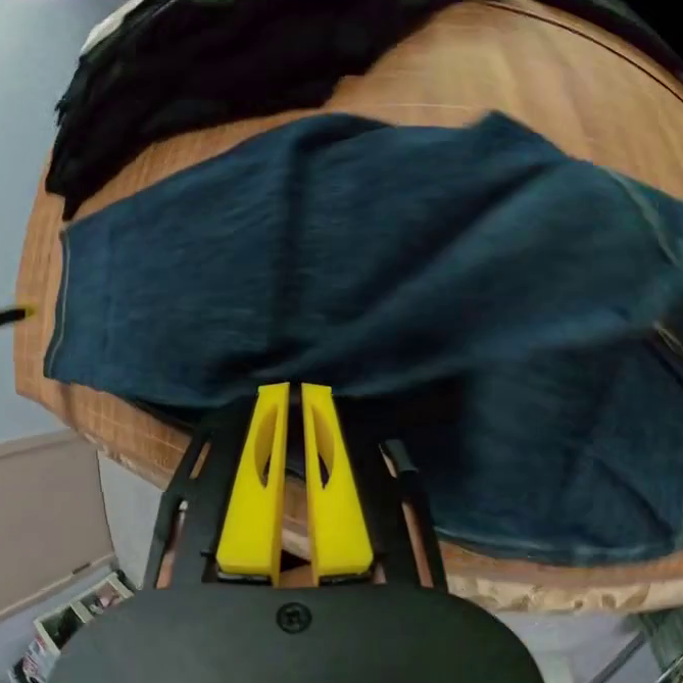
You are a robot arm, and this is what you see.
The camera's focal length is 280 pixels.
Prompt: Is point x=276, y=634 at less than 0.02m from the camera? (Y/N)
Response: N

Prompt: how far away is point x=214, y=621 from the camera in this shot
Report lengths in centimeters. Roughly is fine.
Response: Close to 3cm.

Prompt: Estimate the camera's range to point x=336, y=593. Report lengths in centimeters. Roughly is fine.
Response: Point x=336, y=593 sits about 4cm away.

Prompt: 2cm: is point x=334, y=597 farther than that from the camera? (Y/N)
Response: Y

